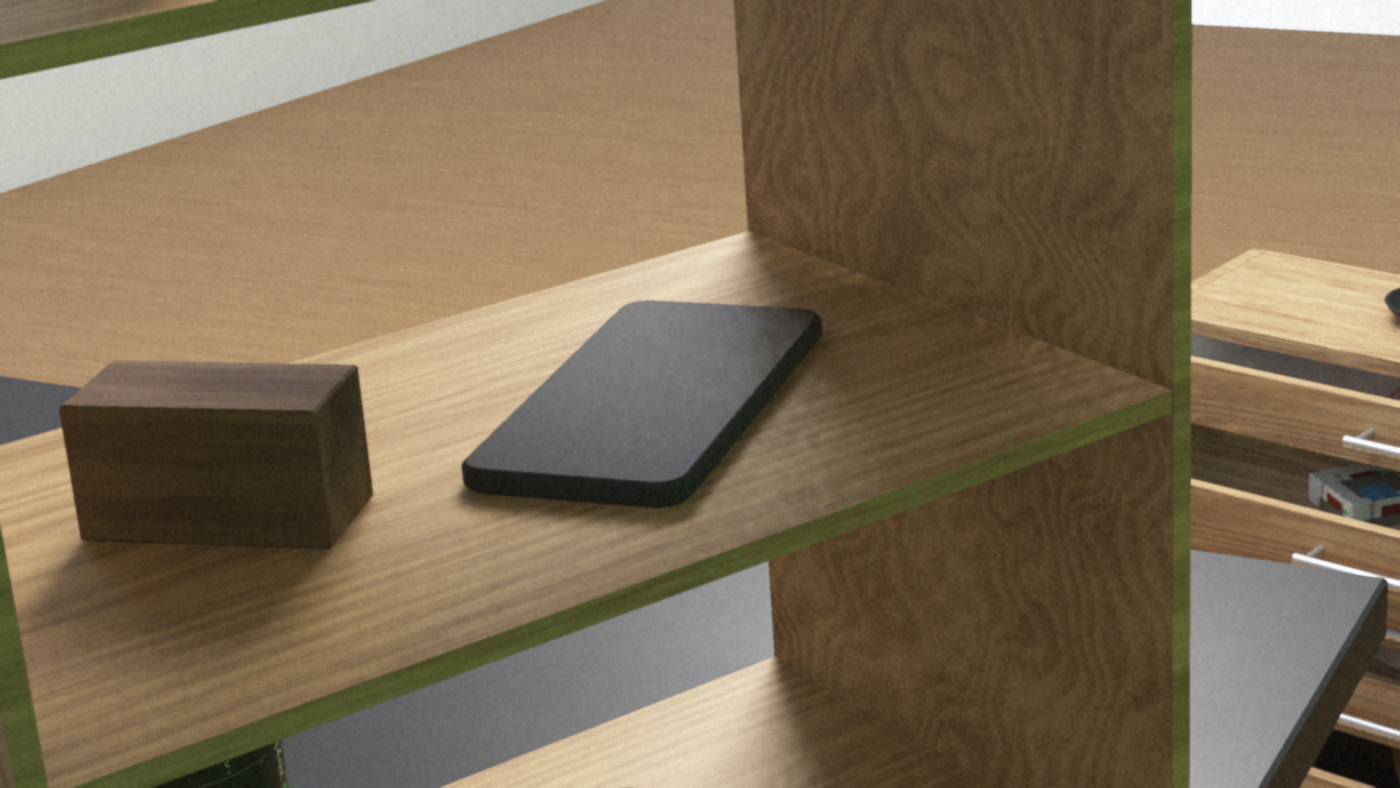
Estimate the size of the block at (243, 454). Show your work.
Physical size ~ 8.7 cm
Edges: (66, 451), (368, 457)
Size in pixels = sqrt((368 - 66)**2 + (457 - 451)**2) = 302 px
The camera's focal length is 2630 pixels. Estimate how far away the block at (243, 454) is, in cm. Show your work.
Depth = focal length * physical size / size in pixels = 2630 * 8.7 / 302 = 75.8 cm
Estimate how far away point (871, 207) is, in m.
0.940
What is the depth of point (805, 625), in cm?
105.2
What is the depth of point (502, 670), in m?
1.099
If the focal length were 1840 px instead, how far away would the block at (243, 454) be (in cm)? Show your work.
Depth = focal length * physical size / size in pixels = 1840 * 8.7 / 302 = 53.0 cm
